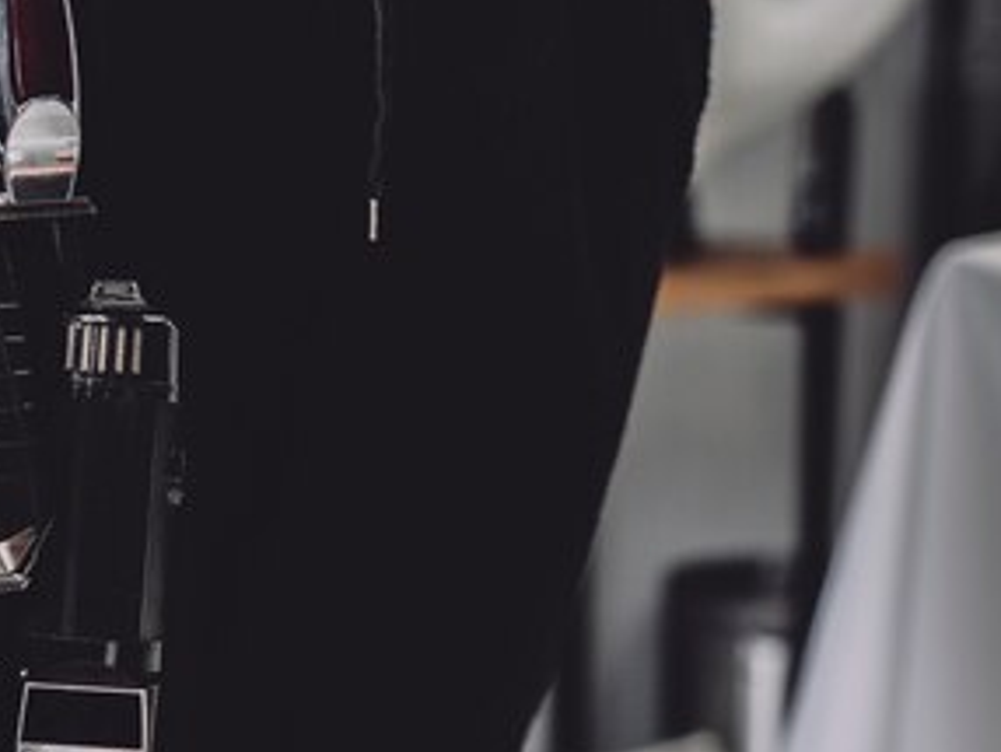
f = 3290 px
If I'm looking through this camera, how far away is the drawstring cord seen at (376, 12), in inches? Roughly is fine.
44 in
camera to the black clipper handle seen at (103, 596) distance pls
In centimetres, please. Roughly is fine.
105 cm
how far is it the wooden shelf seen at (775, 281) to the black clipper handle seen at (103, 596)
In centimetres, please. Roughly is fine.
159 cm
